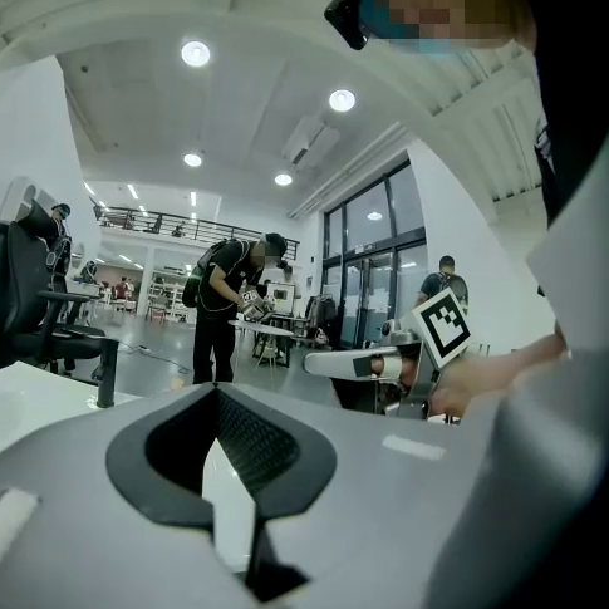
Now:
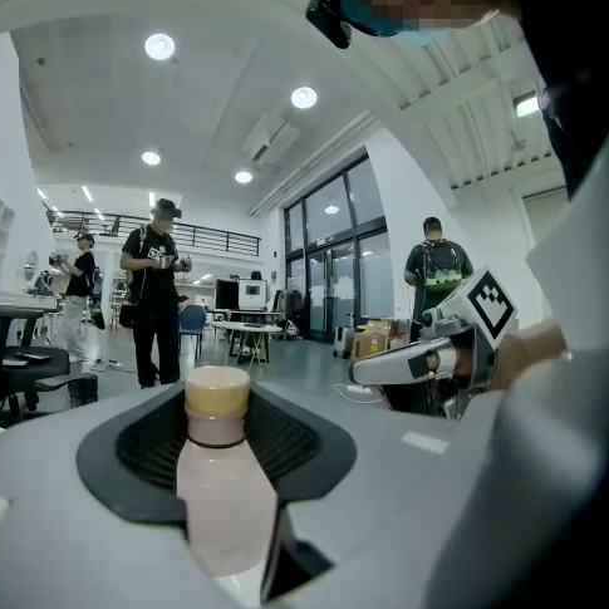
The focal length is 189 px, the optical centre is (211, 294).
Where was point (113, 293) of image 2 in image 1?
[151, 285]
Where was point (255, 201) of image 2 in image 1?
[295, 204]
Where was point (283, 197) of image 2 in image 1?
[323, 201]
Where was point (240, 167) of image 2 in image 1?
[280, 170]
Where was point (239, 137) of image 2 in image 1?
[279, 140]
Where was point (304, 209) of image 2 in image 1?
[344, 214]
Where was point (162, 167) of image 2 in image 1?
[203, 169]
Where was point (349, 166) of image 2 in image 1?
[391, 171]
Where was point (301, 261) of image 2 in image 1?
[339, 269]
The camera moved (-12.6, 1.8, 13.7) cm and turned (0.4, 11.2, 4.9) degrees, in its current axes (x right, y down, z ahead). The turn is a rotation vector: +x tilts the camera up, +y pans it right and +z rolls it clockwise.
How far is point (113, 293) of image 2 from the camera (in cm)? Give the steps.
In image 1: (151, 285)
Lens distortion: too large to triangulate
Estimated depth ≈ 516.0 cm
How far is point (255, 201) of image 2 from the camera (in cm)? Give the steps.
In image 1: (295, 204)
Lens distortion: too large to triangulate
Estimated depth ≈ 673.6 cm
